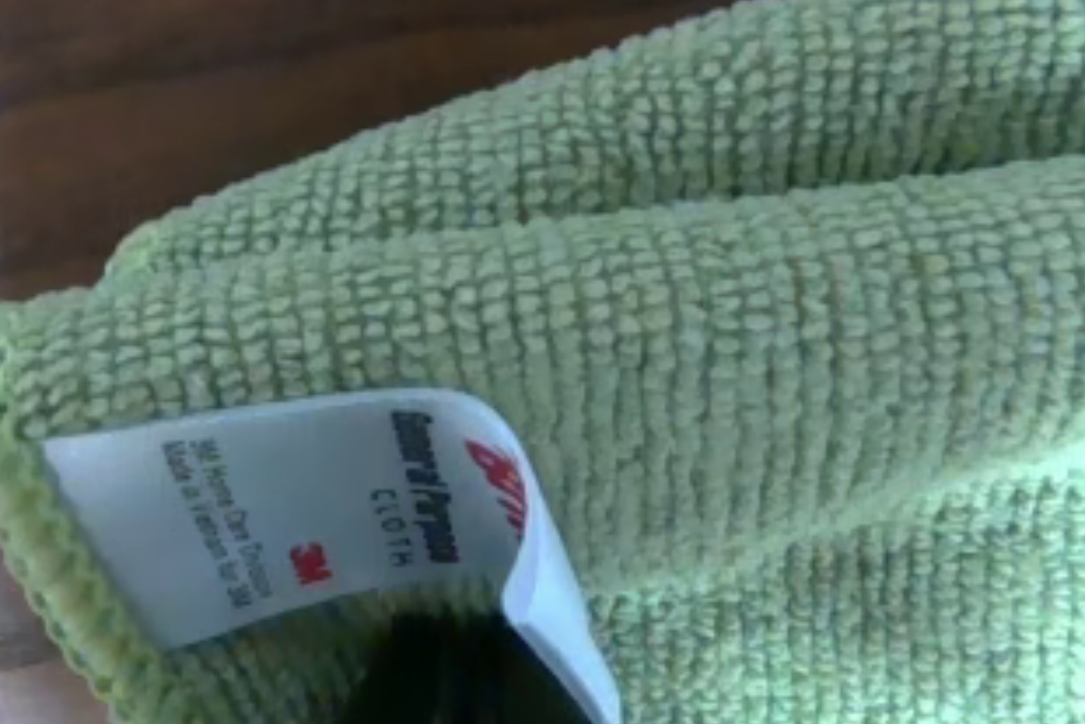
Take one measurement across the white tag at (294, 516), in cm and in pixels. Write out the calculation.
True size ≈ 3.6 cm
Endpoints: (52, 467), (570, 572)
Size in the image = sqrt((570 - 52)^2 + (572 - 467)^2) = 529 px
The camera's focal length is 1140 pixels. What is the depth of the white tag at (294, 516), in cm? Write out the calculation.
Depth = focal length * true size / size in the image = 1140 * 3.6 / 529 = 7.8 cm
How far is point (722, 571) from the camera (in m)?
0.086
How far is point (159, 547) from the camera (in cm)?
7.9
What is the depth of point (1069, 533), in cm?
8.6
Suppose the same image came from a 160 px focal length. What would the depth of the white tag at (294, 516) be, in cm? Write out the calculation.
Depth = focal length * true size / size in the image = 160 * 3.6 / 529 = 1.1 cm
